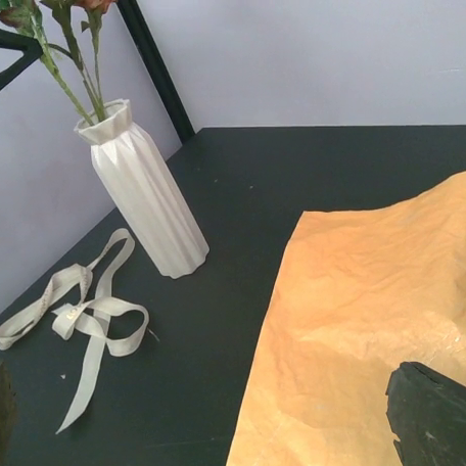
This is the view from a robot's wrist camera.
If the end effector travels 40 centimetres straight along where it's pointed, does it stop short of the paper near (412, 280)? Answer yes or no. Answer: no
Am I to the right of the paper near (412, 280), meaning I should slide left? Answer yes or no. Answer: no
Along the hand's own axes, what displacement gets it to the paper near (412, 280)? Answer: right: 20.7 centimetres / down: 12.5 centimetres / forward: 26.2 centimetres
